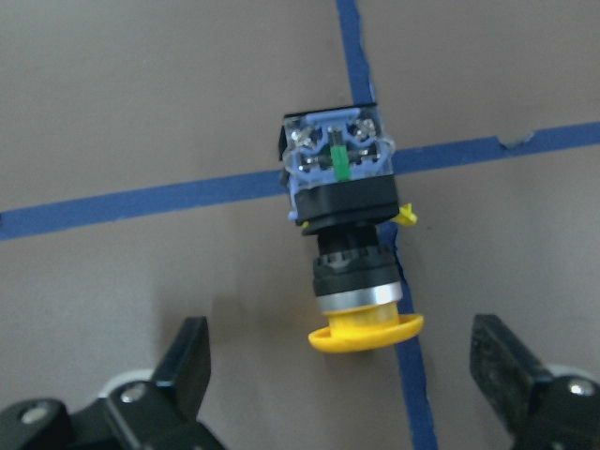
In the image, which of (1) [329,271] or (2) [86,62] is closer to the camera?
(1) [329,271]

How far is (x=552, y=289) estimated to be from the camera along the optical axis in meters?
0.178

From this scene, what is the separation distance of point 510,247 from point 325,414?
9.8 centimetres

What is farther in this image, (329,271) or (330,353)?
(330,353)

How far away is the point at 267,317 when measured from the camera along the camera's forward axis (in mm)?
162

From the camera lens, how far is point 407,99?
17.6 cm

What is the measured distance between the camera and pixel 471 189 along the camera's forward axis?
17.7 cm

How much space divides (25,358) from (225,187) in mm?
90

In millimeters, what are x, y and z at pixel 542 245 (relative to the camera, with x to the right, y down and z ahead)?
(96, 9, 179)

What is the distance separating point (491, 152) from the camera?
0.179 m

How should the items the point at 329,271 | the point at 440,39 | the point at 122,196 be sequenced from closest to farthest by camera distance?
the point at 329,271 → the point at 122,196 → the point at 440,39

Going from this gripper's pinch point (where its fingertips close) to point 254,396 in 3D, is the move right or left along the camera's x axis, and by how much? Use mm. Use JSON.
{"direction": "left", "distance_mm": 31}

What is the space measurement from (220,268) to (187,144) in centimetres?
4.8

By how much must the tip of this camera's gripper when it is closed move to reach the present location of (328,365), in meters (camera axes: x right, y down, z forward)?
(-0.004, 0.014, 0.004)

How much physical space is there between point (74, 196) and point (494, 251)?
0.161 m

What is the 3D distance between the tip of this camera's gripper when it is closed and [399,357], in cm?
2.8

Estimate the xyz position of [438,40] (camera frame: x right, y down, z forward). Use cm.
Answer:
(5.4, -7.5, 18.0)

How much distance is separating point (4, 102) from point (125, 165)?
0.048 metres

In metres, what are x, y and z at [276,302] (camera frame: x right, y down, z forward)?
(-0.012, 0.029, 0.163)

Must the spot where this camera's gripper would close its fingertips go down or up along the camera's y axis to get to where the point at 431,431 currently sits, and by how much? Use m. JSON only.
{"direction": "down", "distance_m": 0.040}

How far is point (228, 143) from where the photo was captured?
16.5 cm

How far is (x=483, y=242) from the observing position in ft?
0.576

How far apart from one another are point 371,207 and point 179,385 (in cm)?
7.6

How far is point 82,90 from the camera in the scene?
0.160 metres

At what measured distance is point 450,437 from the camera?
167mm

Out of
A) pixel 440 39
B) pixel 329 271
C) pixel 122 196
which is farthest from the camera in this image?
pixel 440 39
